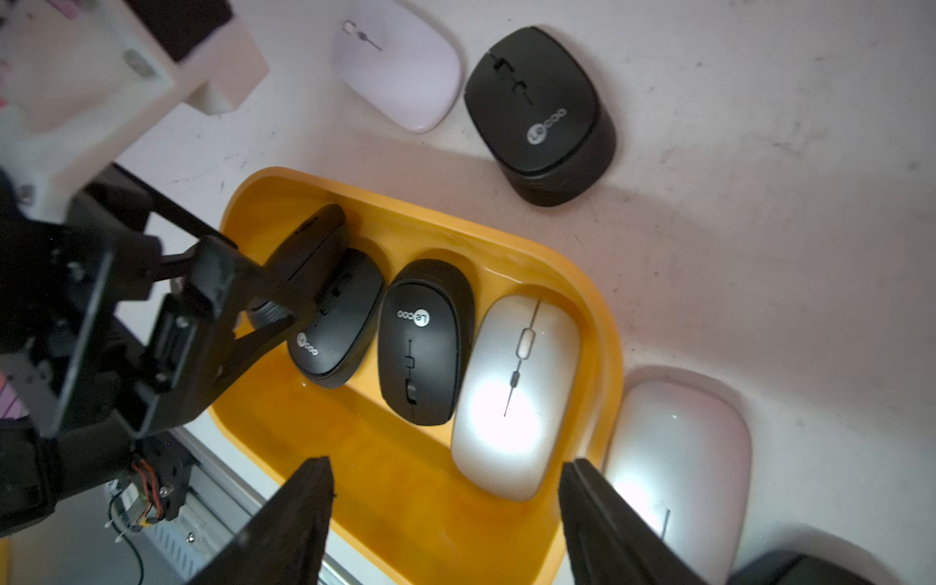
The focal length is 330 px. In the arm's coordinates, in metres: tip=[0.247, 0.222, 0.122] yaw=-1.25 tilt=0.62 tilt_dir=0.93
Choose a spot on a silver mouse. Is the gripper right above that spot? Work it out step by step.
Silver mouse: pixel (511, 405)
Going straight down, the gripper lands at: (518, 399)
Gap right in the picture ≈ -0.003 m
Gap up in the picture ≈ -0.003 m
Picture right, in the arm's axes = (cos(yaw), sin(yaw)) = (cos(-1.25), sin(-1.25)) = (0.315, -0.949)
Picture up, in the arm's axes = (-sin(yaw), cos(yaw)) = (0.949, 0.315)
Move = gap right · picture right + gap up · picture up = -0.003 · (0.315, -0.949) + (-0.003) · (0.949, 0.315) = (-0.004, 0.002) m
New position = tip + move = (0.247, 0.222) + (-0.004, 0.002) = (0.243, 0.224) m
Length of the move = √((-0.004)² + 0.002²) = 0.004 m
Lined up (within 0.02 m)? 0.004 < 0.02, so yes
